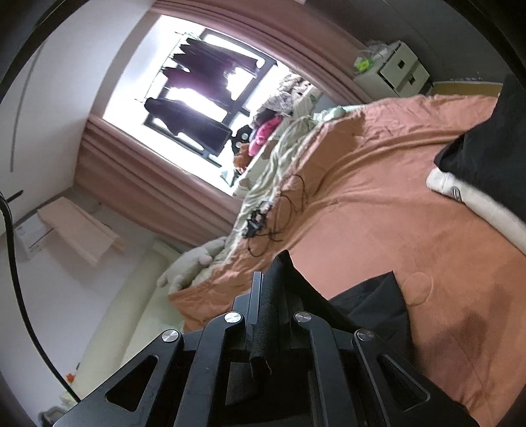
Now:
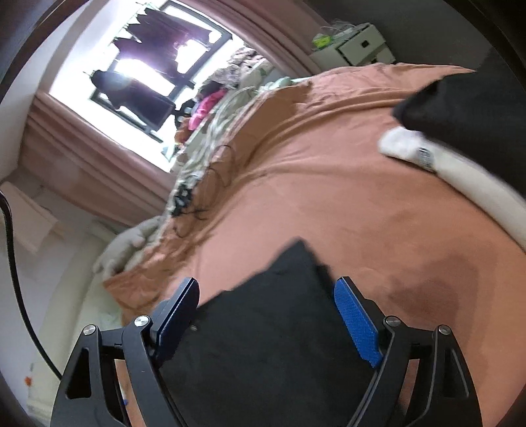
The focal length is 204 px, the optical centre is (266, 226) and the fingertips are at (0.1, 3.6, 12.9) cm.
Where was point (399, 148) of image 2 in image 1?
[439, 185]
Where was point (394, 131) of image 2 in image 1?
[436, 170]
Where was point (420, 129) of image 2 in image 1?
[452, 172]
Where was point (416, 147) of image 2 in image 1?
[451, 185]
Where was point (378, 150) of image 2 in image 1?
[425, 184]
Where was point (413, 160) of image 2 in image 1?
[449, 194]
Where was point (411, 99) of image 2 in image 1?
[446, 150]
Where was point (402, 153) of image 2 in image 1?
[441, 188]
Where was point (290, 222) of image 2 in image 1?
[363, 244]
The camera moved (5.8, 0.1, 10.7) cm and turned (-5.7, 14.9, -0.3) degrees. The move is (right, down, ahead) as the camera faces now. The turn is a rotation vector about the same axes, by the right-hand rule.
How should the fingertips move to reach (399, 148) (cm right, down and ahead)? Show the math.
Same point in image 1: (439, 185)
Lens distortion: too large to triangulate
Depth: about 20.5 cm
Right of the camera: about 16.9 cm
Down from the camera: about -9.9 cm
From the fingertips = (right, down, depth) - fingertips = (16.9, -9.9, 20.5) - (0.1, 3.6, 12.9) = (16.8, -13.5, 7.6) cm
Would the fingertips close on that exact spot? no
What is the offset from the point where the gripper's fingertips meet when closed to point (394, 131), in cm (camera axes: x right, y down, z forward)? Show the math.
Same point in image 1: (436, 170)
Lens distortion: too large to triangulate
Depth: about 22.0 cm
Right of the camera: about 18.0 cm
Down from the camera: about -13.4 cm
From the fingertips = (right, down, depth) - fingertips = (18.0, -13.4, 22.0) - (0.1, 3.6, 12.9) = (17.9, -17.0, 9.1) cm
Would the fingertips close on that exact spot? no
